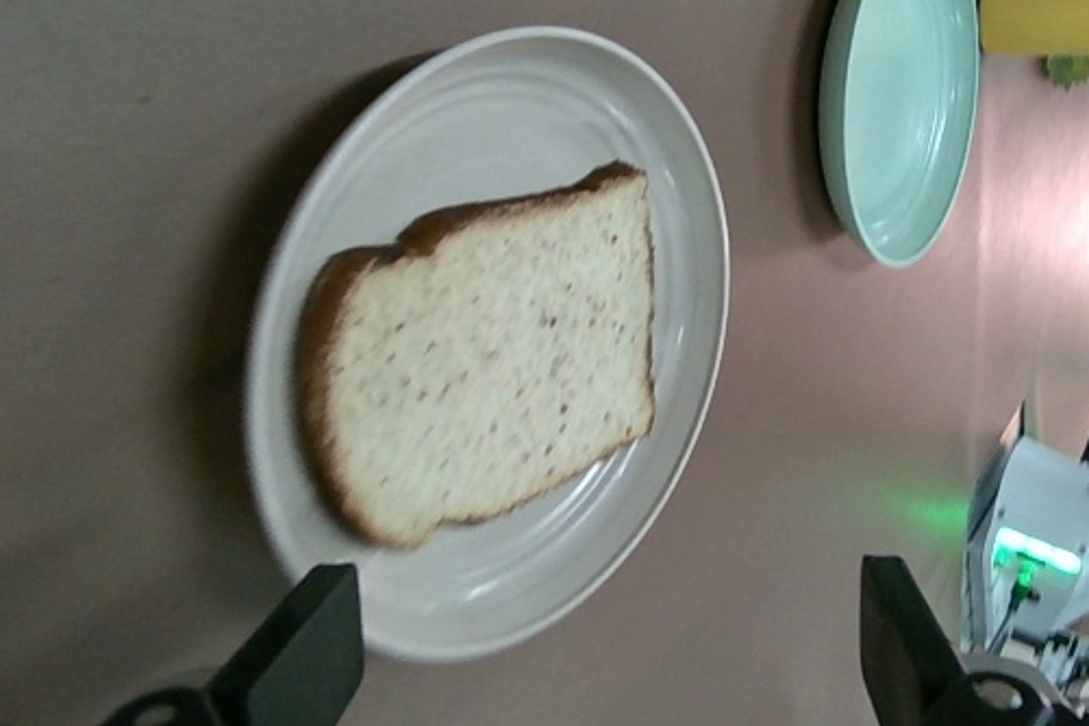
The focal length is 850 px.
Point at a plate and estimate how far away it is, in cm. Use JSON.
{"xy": [490, 96], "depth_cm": 25.0}
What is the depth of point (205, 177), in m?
0.202
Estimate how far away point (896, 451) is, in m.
0.618
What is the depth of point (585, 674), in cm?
35.3
